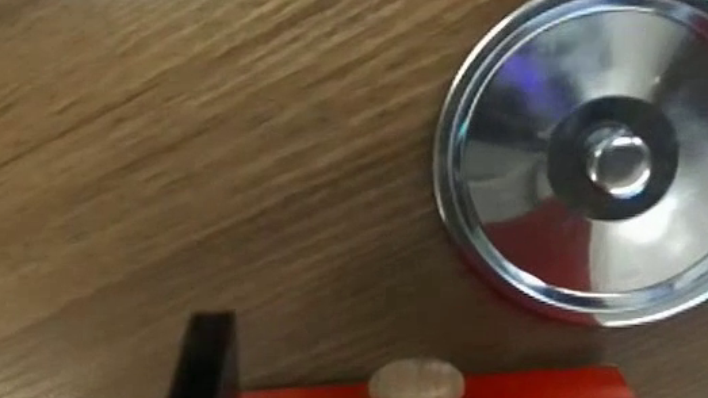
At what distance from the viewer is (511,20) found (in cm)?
26.0

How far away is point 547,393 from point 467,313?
0.110 ft

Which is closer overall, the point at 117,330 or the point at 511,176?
the point at 511,176

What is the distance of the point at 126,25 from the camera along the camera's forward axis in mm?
273

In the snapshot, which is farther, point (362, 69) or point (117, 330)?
point (117, 330)

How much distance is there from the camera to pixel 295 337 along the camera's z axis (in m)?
0.30

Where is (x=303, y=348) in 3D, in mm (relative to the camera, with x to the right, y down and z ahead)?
(-15, 45, 297)

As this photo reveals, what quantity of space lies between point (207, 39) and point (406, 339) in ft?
0.34

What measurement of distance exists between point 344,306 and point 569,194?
0.07m

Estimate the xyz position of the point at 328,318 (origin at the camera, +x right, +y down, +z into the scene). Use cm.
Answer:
(-0.8, 3.6, 29.4)

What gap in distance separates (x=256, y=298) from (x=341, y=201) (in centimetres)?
4.0

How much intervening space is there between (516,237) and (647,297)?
3.9cm

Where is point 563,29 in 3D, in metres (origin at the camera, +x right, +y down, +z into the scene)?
(0.053, -0.043, 0.256)

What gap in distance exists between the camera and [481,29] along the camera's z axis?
264mm

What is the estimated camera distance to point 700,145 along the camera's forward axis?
0.25m

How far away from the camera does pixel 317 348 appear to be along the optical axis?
0.974 feet

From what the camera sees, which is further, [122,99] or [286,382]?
[286,382]

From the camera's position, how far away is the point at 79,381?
0.31m

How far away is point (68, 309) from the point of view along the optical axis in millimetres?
299

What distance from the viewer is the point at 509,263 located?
273 mm

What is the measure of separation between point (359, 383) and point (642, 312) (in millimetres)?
85
